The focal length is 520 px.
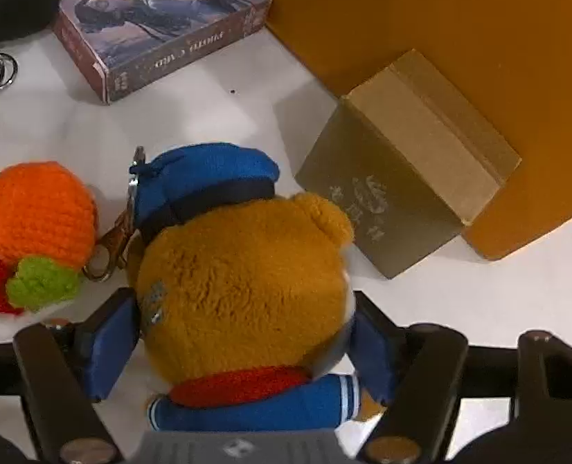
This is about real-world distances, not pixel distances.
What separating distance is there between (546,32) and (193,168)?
0.367 ft

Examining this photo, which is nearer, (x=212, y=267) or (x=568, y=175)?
(x=212, y=267)

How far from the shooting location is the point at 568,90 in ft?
0.463

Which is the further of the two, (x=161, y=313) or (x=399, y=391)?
(x=161, y=313)

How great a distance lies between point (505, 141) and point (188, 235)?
11.7cm

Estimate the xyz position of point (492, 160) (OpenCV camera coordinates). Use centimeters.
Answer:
(7.0, -2.3, 16.6)

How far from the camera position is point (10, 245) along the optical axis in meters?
0.135

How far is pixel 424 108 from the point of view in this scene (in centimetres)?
16.5

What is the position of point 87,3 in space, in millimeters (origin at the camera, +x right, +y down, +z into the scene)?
(-80, -92, 185)

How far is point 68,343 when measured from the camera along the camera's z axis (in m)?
0.096

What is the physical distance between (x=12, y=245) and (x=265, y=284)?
0.077m

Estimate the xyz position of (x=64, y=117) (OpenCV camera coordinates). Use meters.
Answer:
(-0.088, -0.045, 0.191)

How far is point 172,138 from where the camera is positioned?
20.0 cm

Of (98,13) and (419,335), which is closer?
(419,335)

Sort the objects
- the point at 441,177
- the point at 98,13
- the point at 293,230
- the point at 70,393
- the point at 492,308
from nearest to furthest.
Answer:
1. the point at 70,393
2. the point at 293,230
3. the point at 441,177
4. the point at 98,13
5. the point at 492,308

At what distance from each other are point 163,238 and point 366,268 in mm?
100

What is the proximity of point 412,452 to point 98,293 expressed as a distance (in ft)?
0.445

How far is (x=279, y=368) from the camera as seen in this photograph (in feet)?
0.375

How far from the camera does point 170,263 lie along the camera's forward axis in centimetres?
11.9

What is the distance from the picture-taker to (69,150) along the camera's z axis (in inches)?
7.34

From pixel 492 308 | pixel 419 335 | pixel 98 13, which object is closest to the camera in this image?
pixel 419 335

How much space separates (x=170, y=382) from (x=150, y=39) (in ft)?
0.433

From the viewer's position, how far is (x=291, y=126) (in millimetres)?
217
